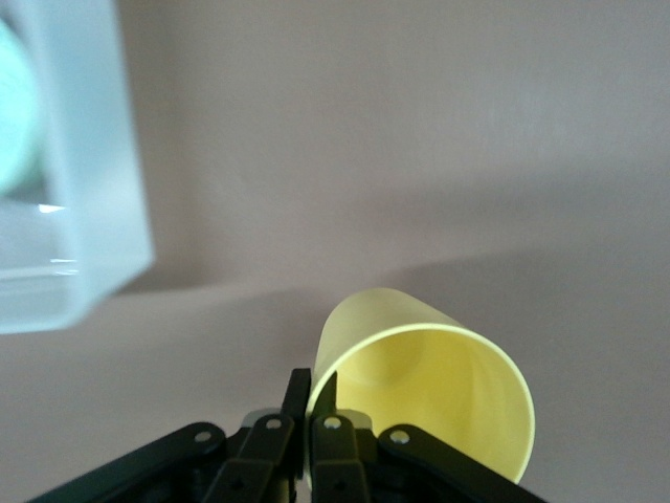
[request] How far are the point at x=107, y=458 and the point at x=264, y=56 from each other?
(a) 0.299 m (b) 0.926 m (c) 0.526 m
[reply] (a)
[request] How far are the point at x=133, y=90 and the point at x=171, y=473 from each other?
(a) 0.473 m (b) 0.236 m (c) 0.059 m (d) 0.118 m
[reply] (b)
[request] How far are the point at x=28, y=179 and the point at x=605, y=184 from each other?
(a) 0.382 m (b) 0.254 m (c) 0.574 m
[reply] (a)
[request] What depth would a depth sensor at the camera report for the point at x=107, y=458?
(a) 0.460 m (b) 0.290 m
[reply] (b)
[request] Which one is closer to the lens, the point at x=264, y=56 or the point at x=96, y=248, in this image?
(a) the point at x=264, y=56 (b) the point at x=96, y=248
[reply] (b)
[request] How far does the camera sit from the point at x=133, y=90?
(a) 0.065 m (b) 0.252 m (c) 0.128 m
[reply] (b)
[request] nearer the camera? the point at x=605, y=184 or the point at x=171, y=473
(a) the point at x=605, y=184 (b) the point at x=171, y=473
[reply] (b)
